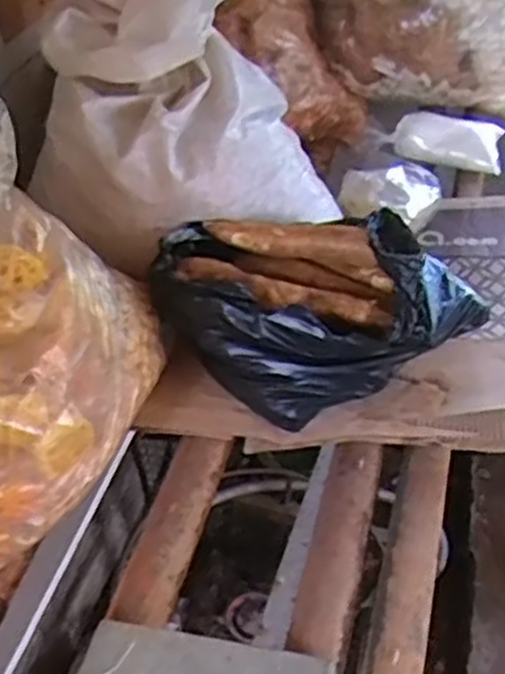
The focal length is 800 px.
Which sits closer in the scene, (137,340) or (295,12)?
(137,340)

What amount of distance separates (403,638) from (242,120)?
0.60 m

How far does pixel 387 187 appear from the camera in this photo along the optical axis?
1066mm

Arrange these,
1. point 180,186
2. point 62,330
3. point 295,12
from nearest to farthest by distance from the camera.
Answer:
point 62,330
point 180,186
point 295,12

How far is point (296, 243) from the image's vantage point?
0.89 m

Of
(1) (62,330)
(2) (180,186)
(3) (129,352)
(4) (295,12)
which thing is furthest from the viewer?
(4) (295,12)

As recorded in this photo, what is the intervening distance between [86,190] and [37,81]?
0.31 m

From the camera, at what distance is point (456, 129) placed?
122.2cm

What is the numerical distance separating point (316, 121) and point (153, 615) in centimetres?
84.7

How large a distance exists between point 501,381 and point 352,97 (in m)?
0.69

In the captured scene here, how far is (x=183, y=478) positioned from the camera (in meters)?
0.81

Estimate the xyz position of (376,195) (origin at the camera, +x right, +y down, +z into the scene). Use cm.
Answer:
(16.6, -18.9, 105.6)

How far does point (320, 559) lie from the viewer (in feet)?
2.36

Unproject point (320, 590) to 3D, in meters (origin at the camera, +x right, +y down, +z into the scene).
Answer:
(0.060, 0.225, 0.703)

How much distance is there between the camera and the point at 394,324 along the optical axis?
79.1cm

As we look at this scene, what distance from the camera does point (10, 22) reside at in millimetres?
1144

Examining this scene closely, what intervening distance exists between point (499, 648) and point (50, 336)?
1277mm

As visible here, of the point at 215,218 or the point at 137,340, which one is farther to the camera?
the point at 215,218

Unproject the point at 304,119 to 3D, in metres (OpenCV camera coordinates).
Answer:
(0.085, -0.350, 1.279)

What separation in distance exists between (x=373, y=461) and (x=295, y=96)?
2.268 feet

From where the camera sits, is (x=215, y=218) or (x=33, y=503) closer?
(x=33, y=503)

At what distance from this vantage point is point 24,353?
2.178 feet

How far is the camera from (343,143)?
1.30 m
